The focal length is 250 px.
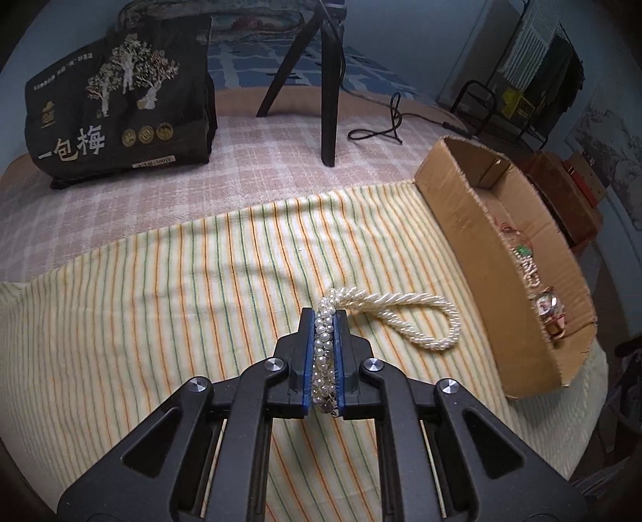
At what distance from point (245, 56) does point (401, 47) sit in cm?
140.5

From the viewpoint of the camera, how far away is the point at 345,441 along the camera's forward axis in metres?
0.117

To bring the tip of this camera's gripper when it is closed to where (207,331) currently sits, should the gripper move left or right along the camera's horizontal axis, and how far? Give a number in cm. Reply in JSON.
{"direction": "left", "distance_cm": 7.0}

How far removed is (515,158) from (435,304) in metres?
2.195

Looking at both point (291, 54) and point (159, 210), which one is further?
point (291, 54)

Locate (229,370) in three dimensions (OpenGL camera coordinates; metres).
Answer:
(-0.054, -0.070, -0.128)

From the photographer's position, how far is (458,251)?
0.205m

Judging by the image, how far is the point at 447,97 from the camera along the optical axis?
1.675m

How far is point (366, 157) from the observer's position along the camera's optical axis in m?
0.273

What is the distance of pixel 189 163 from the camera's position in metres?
0.209

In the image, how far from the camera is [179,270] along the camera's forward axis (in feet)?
0.497

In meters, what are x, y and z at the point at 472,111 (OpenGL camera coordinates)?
(1.455, 1.375, -1.772)

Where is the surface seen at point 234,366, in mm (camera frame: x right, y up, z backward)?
(-51, -67, -130)

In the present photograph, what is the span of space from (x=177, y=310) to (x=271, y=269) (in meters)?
0.071

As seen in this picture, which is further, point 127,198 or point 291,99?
point 291,99

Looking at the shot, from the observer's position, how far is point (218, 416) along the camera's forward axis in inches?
2.47

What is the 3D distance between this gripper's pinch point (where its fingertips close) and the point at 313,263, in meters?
0.055

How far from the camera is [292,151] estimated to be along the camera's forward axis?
250 mm

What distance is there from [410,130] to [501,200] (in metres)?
0.183

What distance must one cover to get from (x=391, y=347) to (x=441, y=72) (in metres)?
2.211

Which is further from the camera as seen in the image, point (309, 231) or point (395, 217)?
point (395, 217)

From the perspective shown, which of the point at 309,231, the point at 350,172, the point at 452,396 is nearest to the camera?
the point at 452,396

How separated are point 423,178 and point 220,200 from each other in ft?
0.672

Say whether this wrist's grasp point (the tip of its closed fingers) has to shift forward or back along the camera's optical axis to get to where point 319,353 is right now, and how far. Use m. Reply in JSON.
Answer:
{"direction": "back", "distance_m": 0.022}

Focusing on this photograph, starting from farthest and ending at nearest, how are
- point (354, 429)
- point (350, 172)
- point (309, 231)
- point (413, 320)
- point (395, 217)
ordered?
point (350, 172)
point (395, 217)
point (309, 231)
point (413, 320)
point (354, 429)

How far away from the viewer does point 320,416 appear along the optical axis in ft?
0.406

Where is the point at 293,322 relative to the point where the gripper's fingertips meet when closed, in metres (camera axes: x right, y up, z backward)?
(-0.017, -0.009, -0.022)
